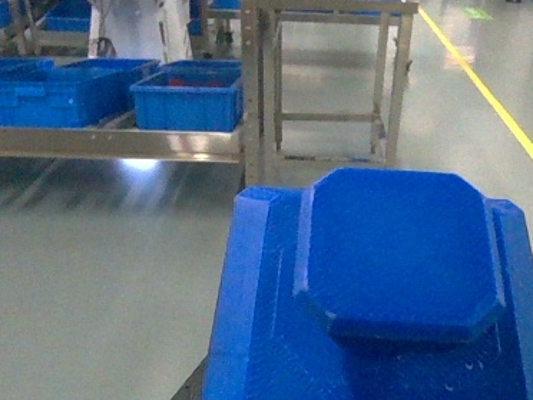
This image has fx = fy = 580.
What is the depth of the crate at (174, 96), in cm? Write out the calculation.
Actual span ≈ 35.9 cm
Edge pixels: (133, 96), (241, 96)
Apparent span = 241 − 133 = 108 px
Distance = focal length × actual span ÷ apparent span = 580 × 35.9 ÷ 108 = 192.8 cm
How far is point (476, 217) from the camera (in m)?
0.070
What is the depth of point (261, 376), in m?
0.066
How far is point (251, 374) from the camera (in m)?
0.066
